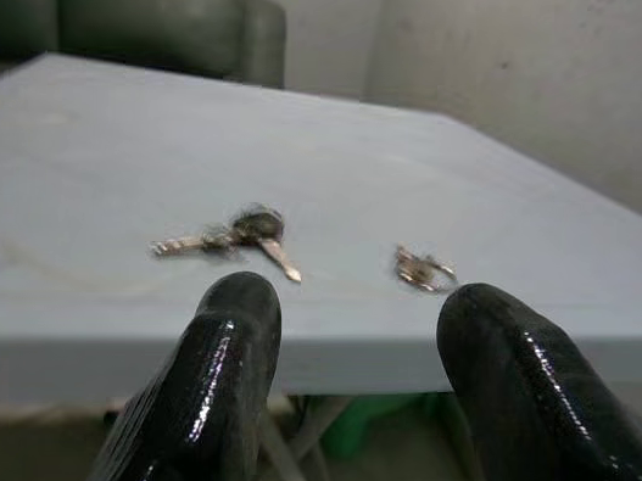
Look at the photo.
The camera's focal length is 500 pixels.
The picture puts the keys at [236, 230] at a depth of 13.6 inches.
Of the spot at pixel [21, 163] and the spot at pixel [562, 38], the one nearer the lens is the spot at pixel [21, 163].
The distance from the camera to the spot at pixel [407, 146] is 30.2 inches.
